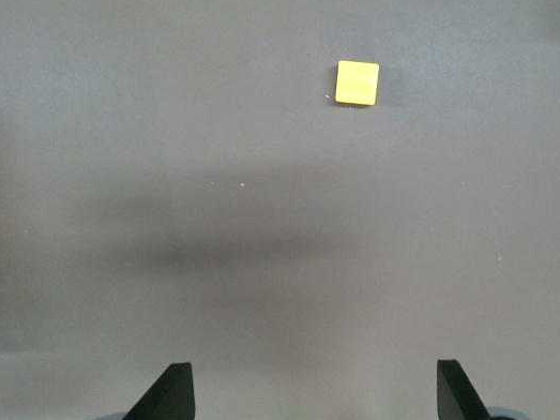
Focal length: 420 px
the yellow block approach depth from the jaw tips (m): 0.368
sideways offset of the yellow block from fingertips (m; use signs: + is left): -0.033
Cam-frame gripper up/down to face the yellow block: up
